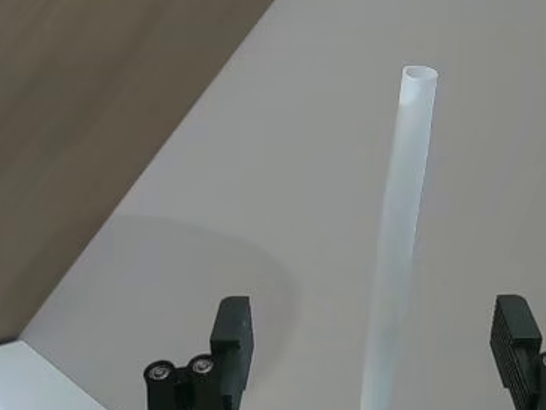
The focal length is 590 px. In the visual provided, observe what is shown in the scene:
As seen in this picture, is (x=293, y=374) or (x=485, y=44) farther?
(x=293, y=374)

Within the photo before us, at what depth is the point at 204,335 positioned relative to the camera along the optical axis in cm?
72.7

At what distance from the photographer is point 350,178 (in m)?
0.691

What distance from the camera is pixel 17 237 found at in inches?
23.77

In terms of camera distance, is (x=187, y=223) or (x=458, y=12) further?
(x=187, y=223)

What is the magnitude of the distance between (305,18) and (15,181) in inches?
14.48

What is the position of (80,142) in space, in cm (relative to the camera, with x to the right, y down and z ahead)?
(-17.9, -5.9, 58.0)

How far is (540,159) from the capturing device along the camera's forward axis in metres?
0.623

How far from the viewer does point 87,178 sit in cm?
63.9

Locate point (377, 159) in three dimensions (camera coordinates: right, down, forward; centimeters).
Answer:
(12.4, -5.4, 68.3)

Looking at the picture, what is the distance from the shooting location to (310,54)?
701mm

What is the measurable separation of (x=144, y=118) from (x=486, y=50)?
389 mm

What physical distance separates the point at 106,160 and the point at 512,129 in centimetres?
44.4

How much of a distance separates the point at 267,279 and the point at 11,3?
16.40 inches

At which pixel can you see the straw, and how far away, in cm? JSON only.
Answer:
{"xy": [403, 208], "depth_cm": 15.2}

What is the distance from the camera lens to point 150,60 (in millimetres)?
585

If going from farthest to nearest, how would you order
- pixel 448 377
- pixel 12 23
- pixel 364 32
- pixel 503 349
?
pixel 364 32 > pixel 448 377 > pixel 12 23 > pixel 503 349

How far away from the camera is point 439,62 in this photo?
658mm
